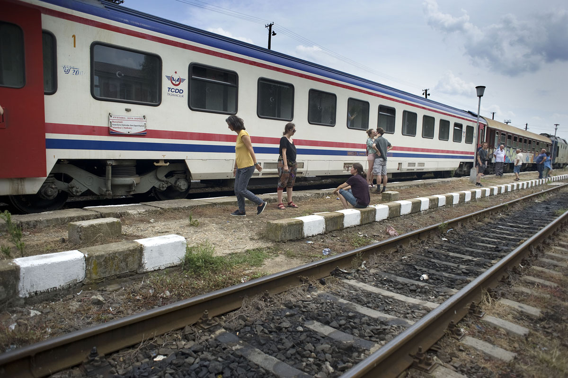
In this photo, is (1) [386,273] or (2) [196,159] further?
(2) [196,159]

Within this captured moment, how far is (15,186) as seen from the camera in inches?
206

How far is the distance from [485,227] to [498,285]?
3.66 metres

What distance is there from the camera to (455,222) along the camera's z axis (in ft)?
23.1

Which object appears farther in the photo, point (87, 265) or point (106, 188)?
point (106, 188)

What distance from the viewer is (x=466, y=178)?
1688 cm

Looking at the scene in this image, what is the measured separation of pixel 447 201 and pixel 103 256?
8261 mm

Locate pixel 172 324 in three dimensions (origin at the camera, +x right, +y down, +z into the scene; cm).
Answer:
(-81, 98, 279)

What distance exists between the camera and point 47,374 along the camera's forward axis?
220 cm

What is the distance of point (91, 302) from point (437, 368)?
261 cm

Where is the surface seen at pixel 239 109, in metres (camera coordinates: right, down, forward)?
(-0.91, -1.64, 7.93)

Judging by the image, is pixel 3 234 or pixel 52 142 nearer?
pixel 3 234

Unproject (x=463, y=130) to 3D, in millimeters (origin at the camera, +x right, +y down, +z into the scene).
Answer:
(8119, -2649, 17406)

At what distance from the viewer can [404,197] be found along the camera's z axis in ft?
31.9

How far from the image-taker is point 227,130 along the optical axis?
7742 mm

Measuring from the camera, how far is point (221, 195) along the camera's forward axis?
9.53m

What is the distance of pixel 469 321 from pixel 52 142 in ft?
18.7

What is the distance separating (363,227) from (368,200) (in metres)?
0.56

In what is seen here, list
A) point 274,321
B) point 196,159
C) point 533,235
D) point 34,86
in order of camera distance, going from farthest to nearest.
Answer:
1. point 196,159
2. point 533,235
3. point 34,86
4. point 274,321

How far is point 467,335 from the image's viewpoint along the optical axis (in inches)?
116

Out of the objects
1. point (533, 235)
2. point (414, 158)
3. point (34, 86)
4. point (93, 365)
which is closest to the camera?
point (93, 365)

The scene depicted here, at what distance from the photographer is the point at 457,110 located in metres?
16.9

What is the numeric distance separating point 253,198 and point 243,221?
0.41m
